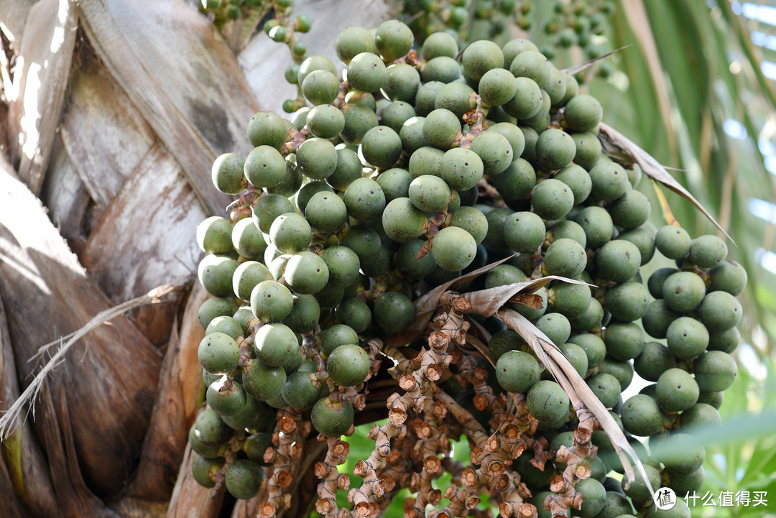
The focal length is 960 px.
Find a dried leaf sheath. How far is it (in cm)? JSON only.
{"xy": [574, 389], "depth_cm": 44.0}
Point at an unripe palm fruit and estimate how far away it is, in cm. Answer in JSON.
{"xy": [684, 291], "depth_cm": 50.1}
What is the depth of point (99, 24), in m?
0.569
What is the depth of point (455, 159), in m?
0.453
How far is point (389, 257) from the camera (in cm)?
49.7
